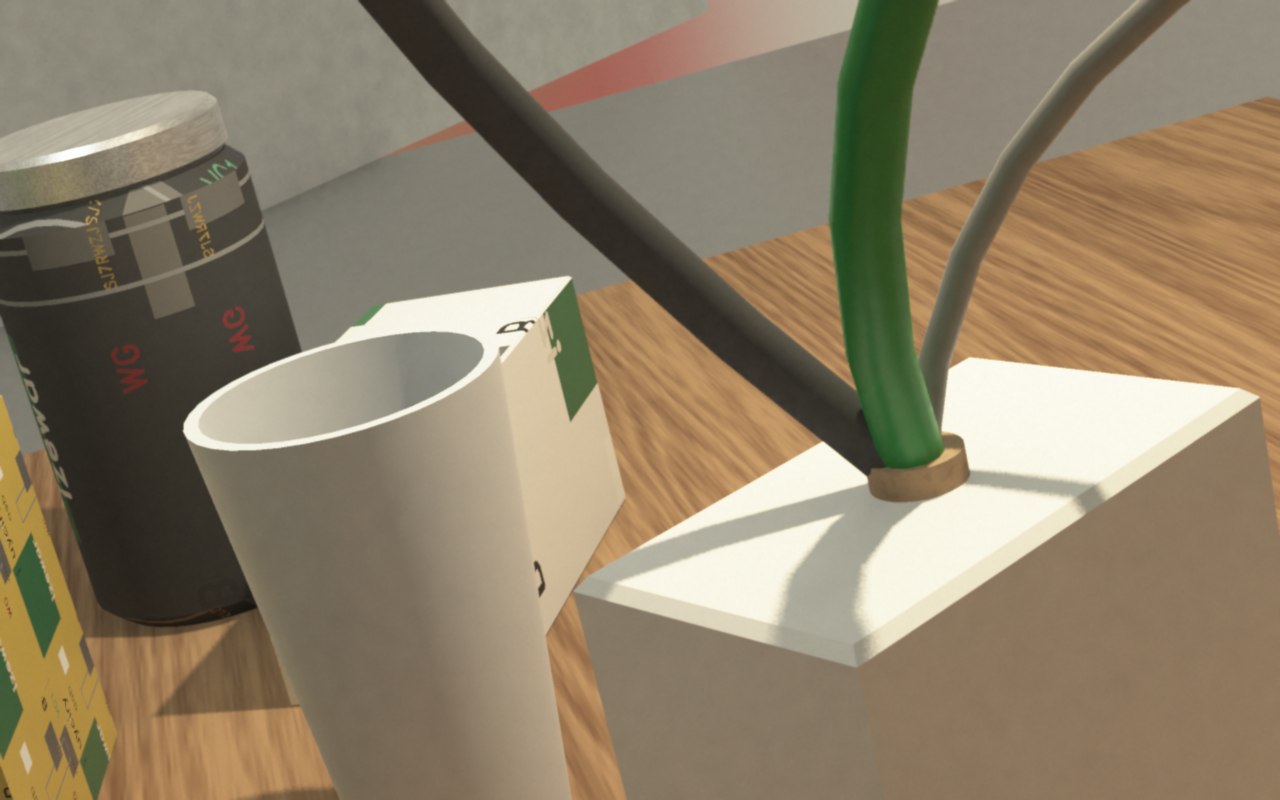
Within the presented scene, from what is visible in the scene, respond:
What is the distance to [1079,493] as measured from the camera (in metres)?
0.314

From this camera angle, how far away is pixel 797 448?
25.89 inches

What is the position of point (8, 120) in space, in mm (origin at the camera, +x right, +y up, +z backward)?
(-1255, 555, -4301)

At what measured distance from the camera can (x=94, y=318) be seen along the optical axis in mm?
596

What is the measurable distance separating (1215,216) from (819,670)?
0.534 meters

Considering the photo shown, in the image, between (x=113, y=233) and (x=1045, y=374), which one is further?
(x=113, y=233)

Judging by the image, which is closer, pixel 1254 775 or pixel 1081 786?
pixel 1081 786

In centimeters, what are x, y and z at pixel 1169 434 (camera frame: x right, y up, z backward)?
(8.0, -0.5, -32.7)

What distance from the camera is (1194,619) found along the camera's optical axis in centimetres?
33.3

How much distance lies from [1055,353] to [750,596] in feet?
1.305

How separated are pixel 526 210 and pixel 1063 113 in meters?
3.943

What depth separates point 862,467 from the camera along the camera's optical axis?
1.077 feet

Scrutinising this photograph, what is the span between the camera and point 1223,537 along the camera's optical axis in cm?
33.5

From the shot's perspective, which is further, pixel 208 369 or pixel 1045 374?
pixel 208 369

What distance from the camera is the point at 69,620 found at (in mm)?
553

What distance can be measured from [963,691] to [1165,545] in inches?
1.88

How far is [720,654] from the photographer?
305 mm

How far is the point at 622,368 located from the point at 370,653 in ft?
1.136

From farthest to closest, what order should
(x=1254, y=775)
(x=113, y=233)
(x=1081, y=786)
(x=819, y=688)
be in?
1. (x=113, y=233)
2. (x=1254, y=775)
3. (x=1081, y=786)
4. (x=819, y=688)

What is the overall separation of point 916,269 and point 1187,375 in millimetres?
176

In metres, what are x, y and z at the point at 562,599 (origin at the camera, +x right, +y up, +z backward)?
(-0.021, -0.054, -0.585)

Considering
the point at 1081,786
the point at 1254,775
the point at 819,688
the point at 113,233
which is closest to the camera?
the point at 819,688

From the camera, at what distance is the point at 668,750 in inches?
12.78
